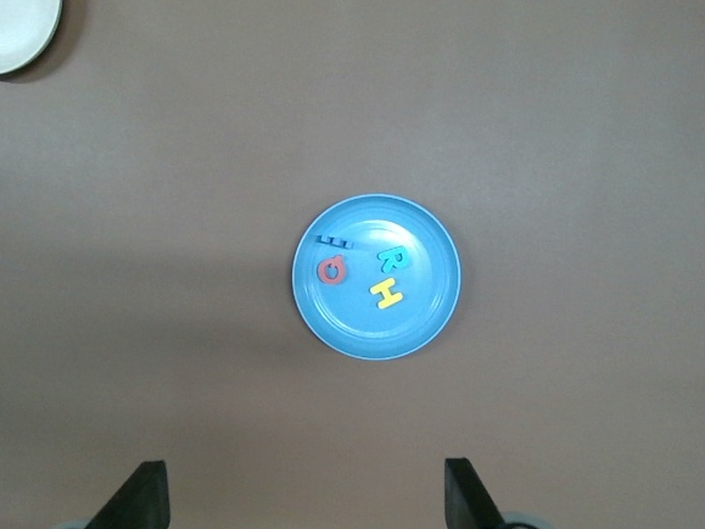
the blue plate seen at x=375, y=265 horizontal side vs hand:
Right
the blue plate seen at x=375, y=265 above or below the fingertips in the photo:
Above
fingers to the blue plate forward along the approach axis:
16.3 inches
